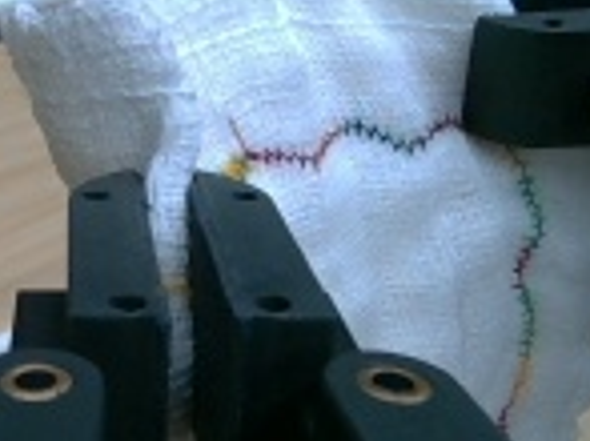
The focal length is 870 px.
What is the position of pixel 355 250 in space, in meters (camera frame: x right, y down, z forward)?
(0.010, 0.005, 0.160)

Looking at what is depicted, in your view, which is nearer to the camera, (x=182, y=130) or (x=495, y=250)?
(x=182, y=130)

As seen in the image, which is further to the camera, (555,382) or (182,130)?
(555,382)

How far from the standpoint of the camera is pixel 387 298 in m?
0.167

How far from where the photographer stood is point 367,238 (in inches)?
6.39

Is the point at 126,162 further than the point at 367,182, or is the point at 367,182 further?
the point at 367,182

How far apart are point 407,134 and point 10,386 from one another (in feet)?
0.377

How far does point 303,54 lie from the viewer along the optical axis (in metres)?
0.157

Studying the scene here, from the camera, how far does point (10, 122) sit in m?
0.508

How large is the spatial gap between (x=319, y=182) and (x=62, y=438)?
97 mm

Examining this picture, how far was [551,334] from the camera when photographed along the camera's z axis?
205mm

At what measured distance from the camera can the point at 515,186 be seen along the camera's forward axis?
189 mm

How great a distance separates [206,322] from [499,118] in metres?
0.099

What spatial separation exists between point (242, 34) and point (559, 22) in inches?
2.26

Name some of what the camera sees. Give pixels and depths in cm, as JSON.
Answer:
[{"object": "cloth", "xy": [351, 174], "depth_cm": 15.9}]

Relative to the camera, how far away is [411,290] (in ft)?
0.562

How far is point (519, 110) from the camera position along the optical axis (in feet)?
0.561

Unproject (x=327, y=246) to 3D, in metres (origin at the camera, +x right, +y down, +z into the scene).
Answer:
(0.005, 0.004, 0.156)
